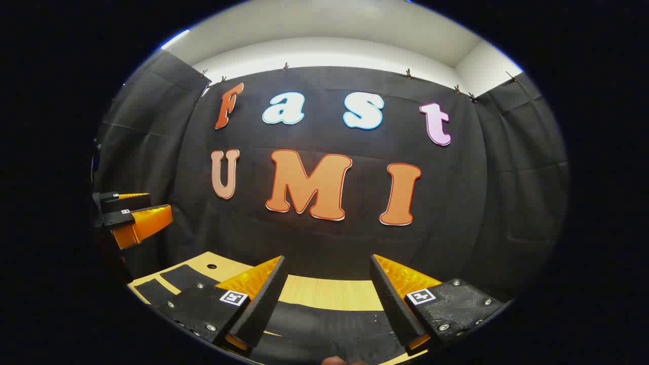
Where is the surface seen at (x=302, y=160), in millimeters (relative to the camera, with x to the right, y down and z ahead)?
(-98, -129, 692)

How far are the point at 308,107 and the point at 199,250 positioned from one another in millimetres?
1189

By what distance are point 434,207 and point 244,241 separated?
976 millimetres

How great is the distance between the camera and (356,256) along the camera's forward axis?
67.3 cm

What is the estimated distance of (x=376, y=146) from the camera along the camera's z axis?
67.8cm

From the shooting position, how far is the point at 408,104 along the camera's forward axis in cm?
69.1

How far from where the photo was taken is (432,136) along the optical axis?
2.187 ft

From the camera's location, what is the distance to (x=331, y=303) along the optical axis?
49.3 centimetres

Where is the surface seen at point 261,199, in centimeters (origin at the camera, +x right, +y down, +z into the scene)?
(-29.9, 7.1, 71.1)

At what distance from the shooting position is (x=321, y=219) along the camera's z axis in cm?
67.4

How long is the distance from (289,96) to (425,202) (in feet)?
3.063

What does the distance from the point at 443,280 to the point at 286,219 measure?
1015mm

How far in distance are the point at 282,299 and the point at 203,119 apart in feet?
4.052

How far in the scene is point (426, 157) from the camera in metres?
0.660

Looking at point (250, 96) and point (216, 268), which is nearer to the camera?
point (216, 268)

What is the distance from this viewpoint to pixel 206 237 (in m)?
0.755

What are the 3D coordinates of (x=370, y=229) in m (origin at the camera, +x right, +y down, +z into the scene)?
(0.194, 0.213, 0.660)

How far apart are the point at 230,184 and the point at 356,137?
67.9cm

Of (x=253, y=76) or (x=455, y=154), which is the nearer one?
(x=455, y=154)

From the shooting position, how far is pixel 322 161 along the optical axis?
680 mm

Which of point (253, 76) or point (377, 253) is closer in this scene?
point (377, 253)
